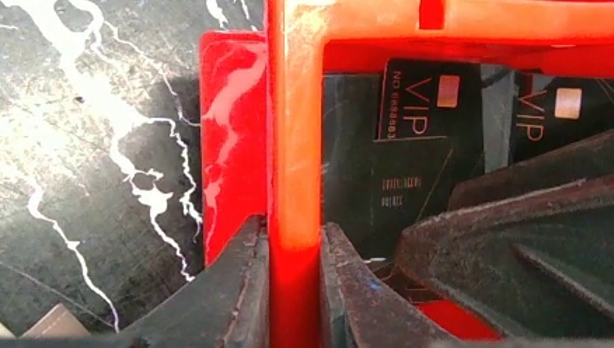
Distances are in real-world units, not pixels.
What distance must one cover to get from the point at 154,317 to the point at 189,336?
12 millimetres

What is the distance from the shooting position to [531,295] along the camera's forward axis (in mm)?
151

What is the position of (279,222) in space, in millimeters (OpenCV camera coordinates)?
(-5, 9, 119)

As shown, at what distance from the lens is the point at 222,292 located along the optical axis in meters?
0.10

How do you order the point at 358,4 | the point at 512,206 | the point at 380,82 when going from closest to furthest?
the point at 358,4 → the point at 512,206 → the point at 380,82

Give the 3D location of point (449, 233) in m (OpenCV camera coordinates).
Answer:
(0.037, 0.015, 0.159)

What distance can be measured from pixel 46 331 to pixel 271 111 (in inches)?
4.44

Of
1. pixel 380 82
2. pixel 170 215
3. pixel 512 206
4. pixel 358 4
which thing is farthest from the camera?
pixel 170 215

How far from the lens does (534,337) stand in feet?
0.50

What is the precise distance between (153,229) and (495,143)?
115 millimetres

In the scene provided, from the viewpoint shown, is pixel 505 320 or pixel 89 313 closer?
pixel 505 320

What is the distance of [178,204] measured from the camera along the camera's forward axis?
20.3 centimetres

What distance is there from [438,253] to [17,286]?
4.84 inches

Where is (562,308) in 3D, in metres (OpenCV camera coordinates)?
(0.062, 0.033, 0.148)

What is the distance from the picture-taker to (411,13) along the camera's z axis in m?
0.12

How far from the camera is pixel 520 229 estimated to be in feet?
0.49

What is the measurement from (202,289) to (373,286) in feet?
0.09

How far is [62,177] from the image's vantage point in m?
0.19

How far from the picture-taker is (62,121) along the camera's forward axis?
0.19m

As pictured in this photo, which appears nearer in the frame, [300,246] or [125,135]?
[300,246]

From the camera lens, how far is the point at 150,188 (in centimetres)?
20.0

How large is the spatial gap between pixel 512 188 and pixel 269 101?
0.10m

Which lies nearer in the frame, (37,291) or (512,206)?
(512,206)
